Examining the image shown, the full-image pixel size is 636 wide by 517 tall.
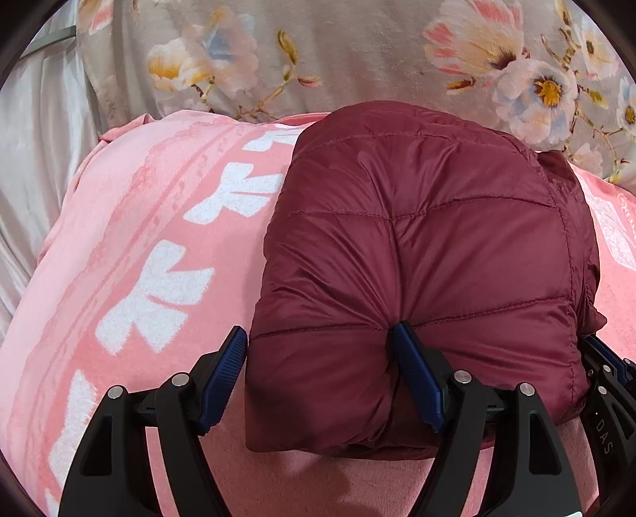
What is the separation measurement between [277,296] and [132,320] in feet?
0.462

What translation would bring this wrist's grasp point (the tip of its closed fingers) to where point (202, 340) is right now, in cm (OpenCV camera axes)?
(-7.7, 1.4, 1.4)

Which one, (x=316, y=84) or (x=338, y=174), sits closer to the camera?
(x=338, y=174)

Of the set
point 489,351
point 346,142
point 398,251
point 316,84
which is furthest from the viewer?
point 316,84

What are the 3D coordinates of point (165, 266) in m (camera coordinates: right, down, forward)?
(-0.138, 0.000, 0.191)

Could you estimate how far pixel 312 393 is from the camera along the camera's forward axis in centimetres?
8.6

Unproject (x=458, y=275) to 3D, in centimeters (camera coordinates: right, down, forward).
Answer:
(6.5, 0.4, 10.3)

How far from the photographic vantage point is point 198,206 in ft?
0.819

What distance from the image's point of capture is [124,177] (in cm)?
25.9

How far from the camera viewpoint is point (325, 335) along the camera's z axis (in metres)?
0.099

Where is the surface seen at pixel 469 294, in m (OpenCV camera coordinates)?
(0.069, 0.013, 0.097)

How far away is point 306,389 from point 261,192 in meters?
0.225

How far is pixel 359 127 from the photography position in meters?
0.150

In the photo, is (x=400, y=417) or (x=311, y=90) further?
(x=311, y=90)

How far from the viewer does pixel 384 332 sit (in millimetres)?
105

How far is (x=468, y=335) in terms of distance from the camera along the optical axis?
0.297 feet

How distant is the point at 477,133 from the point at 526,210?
78mm

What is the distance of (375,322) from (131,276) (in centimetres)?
21.7

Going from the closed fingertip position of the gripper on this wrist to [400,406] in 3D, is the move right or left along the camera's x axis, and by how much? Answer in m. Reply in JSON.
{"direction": "right", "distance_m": 0.034}

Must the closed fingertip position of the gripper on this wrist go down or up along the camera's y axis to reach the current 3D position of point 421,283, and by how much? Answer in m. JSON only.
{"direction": "up", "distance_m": 0.027}

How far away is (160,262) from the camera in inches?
7.65

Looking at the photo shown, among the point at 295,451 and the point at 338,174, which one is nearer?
the point at 295,451

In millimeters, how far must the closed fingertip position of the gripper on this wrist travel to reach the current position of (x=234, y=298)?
72

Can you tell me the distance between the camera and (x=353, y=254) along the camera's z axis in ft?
0.372

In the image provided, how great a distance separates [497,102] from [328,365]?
0.488 metres

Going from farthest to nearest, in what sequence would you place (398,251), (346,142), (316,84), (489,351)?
1. (316,84)
2. (346,142)
3. (398,251)
4. (489,351)

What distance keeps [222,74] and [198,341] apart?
46.9 cm
